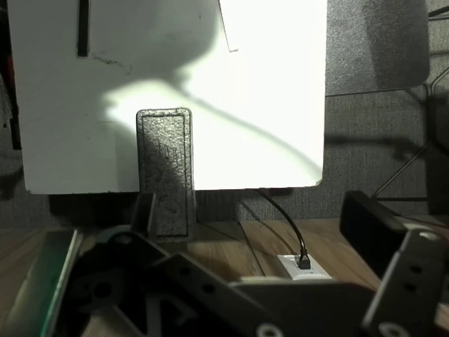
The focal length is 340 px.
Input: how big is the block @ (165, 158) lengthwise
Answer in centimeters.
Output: 12.7 centimeters
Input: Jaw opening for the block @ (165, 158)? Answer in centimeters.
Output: 5.3 centimeters
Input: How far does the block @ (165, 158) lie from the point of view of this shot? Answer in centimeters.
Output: 32.7 centimeters
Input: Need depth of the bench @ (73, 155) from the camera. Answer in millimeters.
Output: 345 millimeters
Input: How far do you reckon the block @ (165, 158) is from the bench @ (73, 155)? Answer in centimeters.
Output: 9.6 centimeters
